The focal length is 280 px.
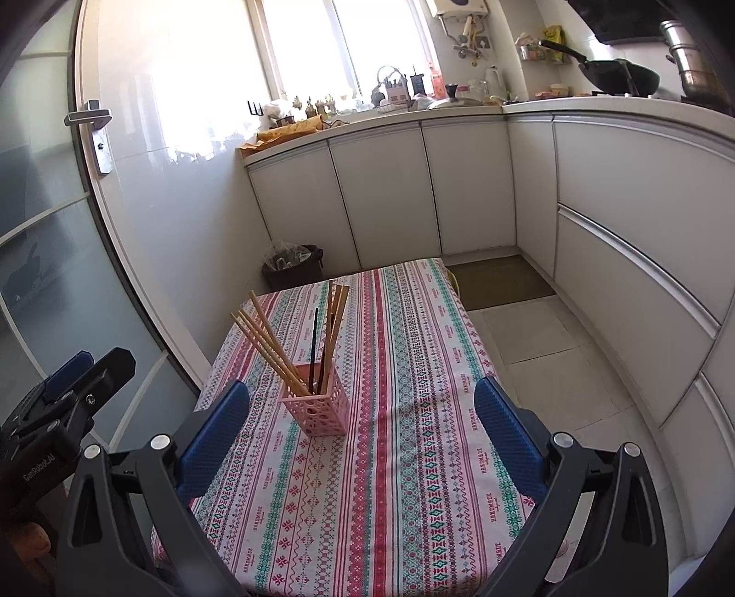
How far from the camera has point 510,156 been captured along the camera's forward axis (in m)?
1.026

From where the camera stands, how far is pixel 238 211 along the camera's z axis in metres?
1.056

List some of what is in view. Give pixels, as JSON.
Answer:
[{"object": "door handle", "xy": [89, 117]}]

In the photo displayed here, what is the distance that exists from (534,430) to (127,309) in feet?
1.996

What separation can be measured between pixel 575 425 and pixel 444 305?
50.9 centimetres

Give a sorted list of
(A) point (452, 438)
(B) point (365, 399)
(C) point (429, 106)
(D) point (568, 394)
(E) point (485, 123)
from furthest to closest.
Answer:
(C) point (429, 106), (E) point (485, 123), (D) point (568, 394), (B) point (365, 399), (A) point (452, 438)

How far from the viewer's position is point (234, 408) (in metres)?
0.096

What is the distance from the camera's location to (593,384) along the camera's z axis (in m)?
0.617

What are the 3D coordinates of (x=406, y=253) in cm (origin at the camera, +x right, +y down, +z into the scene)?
(21.1, -24.1, 134.0)

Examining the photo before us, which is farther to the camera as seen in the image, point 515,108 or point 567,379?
point 515,108

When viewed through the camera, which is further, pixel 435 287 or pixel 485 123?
pixel 485 123

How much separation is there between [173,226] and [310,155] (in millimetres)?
681

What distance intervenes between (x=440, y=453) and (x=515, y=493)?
0.403 ft

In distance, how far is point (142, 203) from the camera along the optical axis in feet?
1.779

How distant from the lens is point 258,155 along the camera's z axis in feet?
3.546

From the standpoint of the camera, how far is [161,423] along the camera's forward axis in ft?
1.357

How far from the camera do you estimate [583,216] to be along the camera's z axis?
25.54 inches

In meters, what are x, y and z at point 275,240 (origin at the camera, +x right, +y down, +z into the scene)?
(-0.427, -0.310, 1.329)
